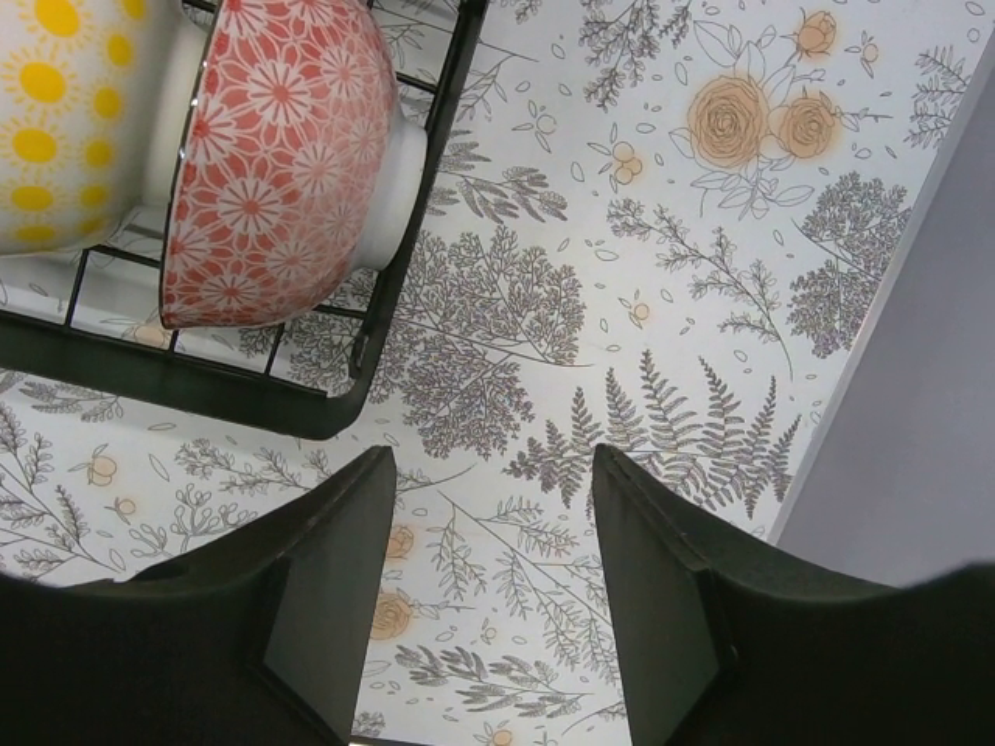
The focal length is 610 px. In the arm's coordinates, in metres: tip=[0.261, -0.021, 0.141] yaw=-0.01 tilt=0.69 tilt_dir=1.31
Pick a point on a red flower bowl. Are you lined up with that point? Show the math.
Red flower bowl: at (280, 156)
Where the gripper would land if lowered straight down: (439, 363)
Offset right in the image ≈ -0.047 m
Offset up in the image ≈ 0.071 m
Image right, in the arm's axes = (cos(yaw), sin(yaw)) = (cos(-0.01), sin(-0.01)) = (1.000, -0.010)
Image up, in the arm's axes = (-sin(yaw), cos(yaw)) = (0.010, 1.000)
Move = offset right * image right + offset up * image up = -0.047 * (1.000, -0.010) + 0.071 * (0.010, 1.000) = (-0.046, 0.071) m
Target = tip + move = (0.261, -0.021) + (-0.046, 0.071) = (0.215, 0.050) m
Distance to move = sqrt((-0.046)^2 + 0.071^2) = 0.085 m
Lined up (within 0.02 m)? 0.085 >= 0.02, so no
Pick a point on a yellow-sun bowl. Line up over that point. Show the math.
Yellow-sun bowl: at (62, 109)
Where the gripper would land if lowered straight down: (439, 363)
Offset right in the image ≈ -0.094 m
Offset up in the image ≈ 0.081 m
Image right, in the arm's axes = (cos(yaw), sin(yaw)) = (cos(-0.01), sin(-0.01)) = (1.000, -0.010)
Image up, in the arm's axes = (-sin(yaw), cos(yaw)) = (0.010, 1.000)
Move = offset right * image right + offset up * image up = -0.094 * (1.000, -0.010) + 0.081 * (0.010, 1.000) = (-0.093, 0.082) m
Target = tip + move = (0.261, -0.021) + (-0.093, 0.082) = (0.168, 0.061) m
Distance to move = sqrt((-0.093)^2 + 0.082^2) = 0.124 m
Lined up to begin with (within 0.02 m)? 0.124 >= 0.02, so no
